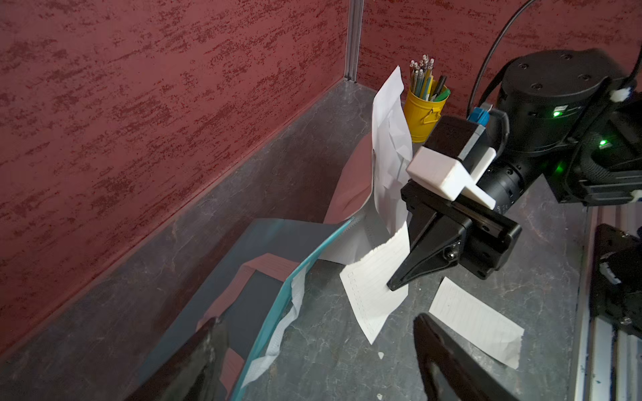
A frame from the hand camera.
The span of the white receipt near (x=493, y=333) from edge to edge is 69 mm.
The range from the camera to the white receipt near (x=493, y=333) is 368 mm.
